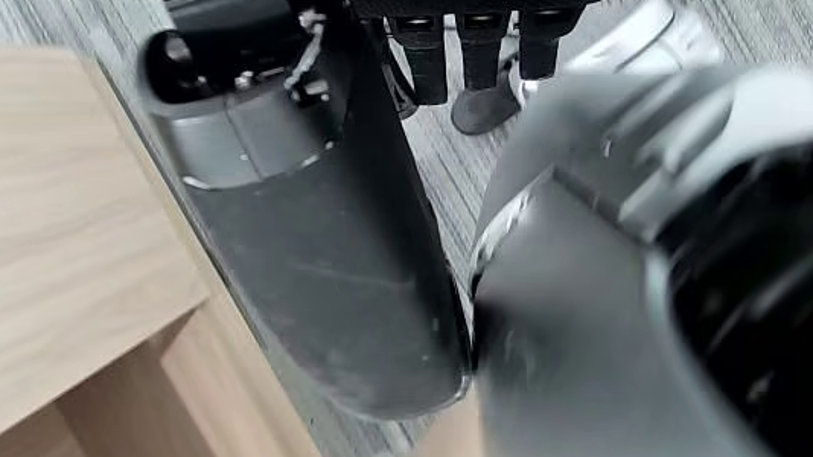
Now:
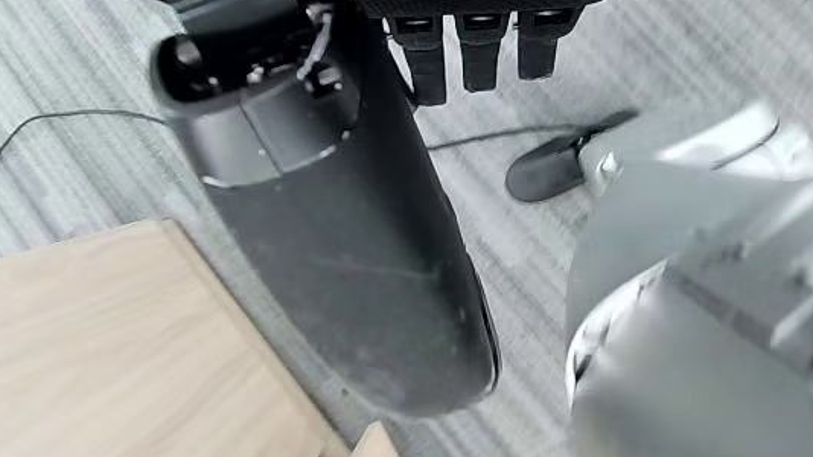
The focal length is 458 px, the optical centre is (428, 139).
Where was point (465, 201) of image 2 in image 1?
hidden
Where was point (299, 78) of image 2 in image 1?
moved
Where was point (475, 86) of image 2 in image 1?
on the gripper
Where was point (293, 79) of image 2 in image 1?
moved
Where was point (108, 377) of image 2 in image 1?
out of view
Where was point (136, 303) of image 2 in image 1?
[34, 116]
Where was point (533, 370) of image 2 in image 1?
hidden
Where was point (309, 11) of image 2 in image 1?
on the gripper
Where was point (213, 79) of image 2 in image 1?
on the gripper
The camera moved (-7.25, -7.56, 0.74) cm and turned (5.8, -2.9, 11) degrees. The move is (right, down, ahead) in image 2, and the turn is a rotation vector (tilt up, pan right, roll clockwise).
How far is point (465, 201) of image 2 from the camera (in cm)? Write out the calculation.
Match in image 1: hidden, so can't triangulate
Estimated depth ≈ 60.7 cm
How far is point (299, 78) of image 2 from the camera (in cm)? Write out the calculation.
Match in image 1: it moved, so can't triangulate
Estimated depth ≈ 6.5 cm
